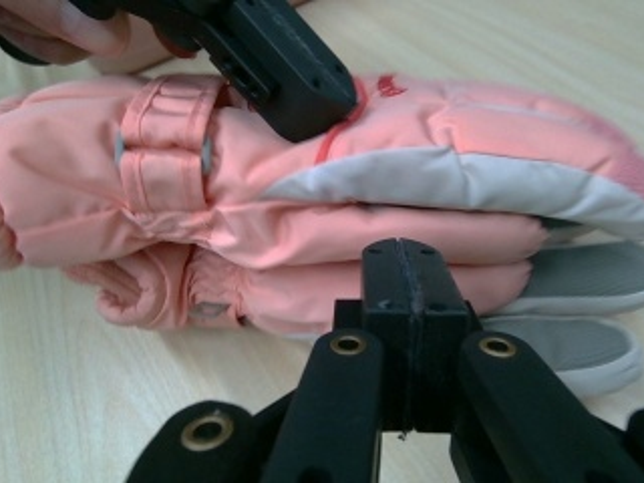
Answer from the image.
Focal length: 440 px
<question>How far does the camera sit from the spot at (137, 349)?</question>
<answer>7.4 inches</answer>
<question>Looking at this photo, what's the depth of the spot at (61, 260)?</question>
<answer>5.7 inches</answer>
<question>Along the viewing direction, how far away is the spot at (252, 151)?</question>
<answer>5.0 inches</answer>
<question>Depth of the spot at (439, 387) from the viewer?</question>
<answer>2.8 inches</answer>
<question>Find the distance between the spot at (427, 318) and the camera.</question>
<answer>2.7 inches</answer>
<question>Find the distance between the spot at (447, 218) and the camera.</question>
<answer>4.3 inches</answer>
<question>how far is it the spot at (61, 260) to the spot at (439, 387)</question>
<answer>5.0 inches</answer>
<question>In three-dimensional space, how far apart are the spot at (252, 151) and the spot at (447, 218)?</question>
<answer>2.3 inches</answer>
